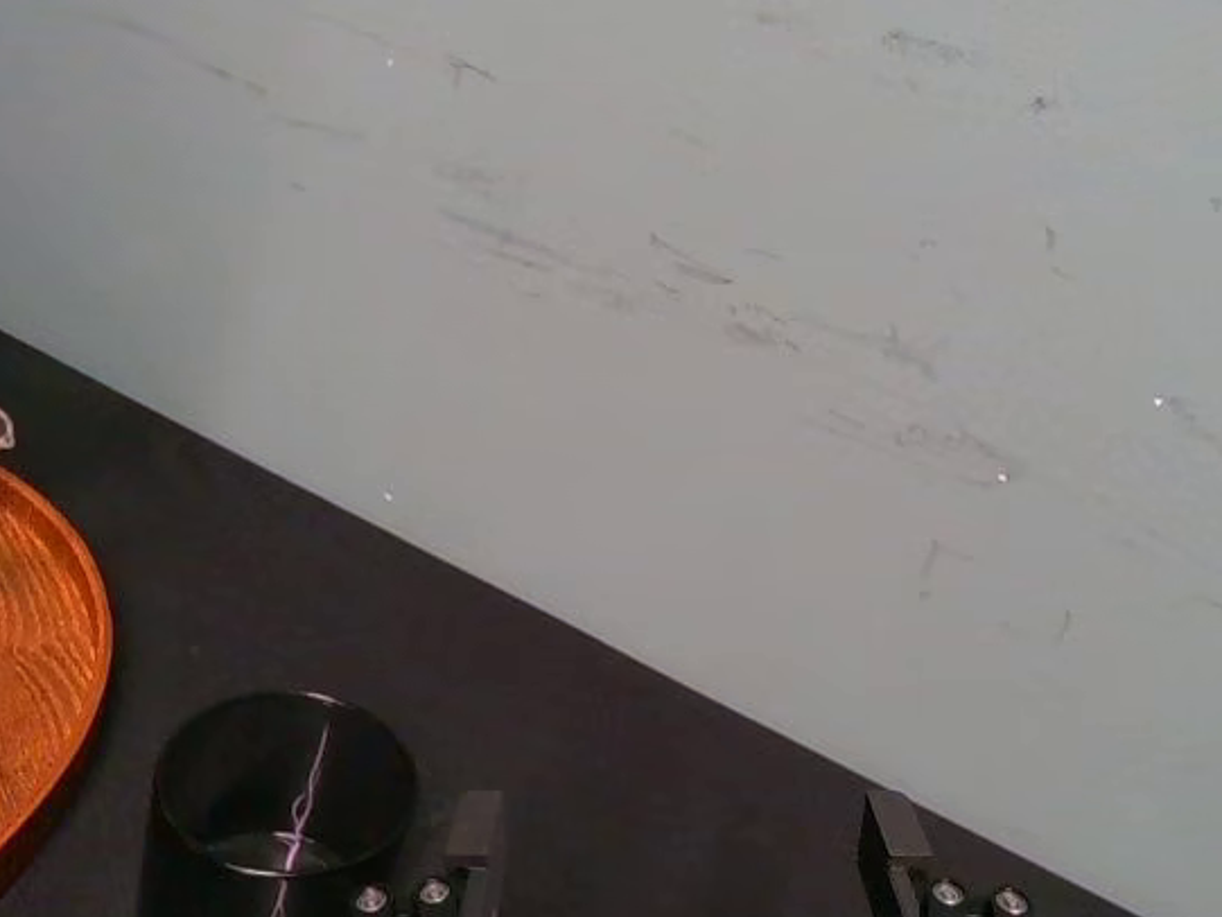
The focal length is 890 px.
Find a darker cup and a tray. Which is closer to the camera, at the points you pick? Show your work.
Darker cup: at (283, 796), depth ≈ 27.0 cm
Tray: at (19, 617), depth ≈ 31.3 cm
Comparison: 27.0 < 31.3
Answer: darker cup
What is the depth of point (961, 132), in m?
0.33
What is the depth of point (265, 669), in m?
0.34
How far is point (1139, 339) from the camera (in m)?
0.34
